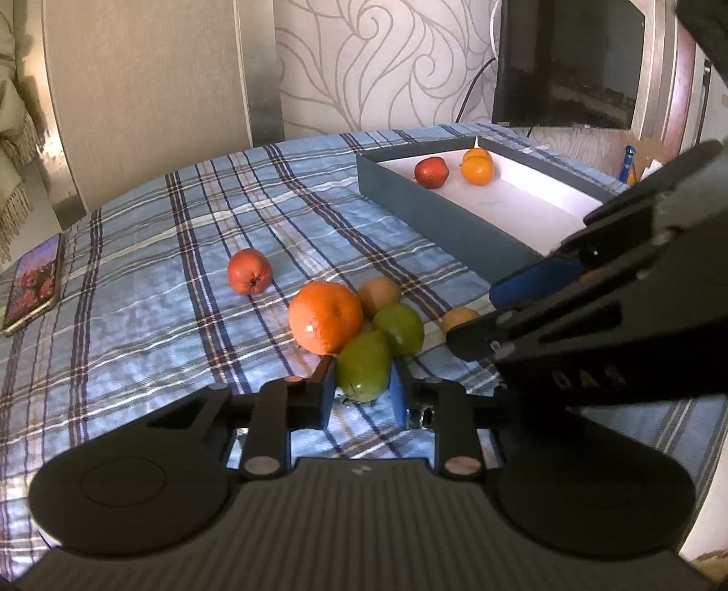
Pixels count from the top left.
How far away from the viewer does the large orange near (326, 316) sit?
16.7 centimetres.

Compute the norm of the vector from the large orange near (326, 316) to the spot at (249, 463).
10.9 centimetres.

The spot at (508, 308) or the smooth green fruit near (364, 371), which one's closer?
The spot at (508, 308).

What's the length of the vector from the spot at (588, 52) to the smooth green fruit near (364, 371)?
105.3 centimetres.

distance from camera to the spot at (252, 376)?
17.1 centimetres.

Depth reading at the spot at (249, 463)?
6.0 centimetres.

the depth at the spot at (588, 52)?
62.4 centimetres.

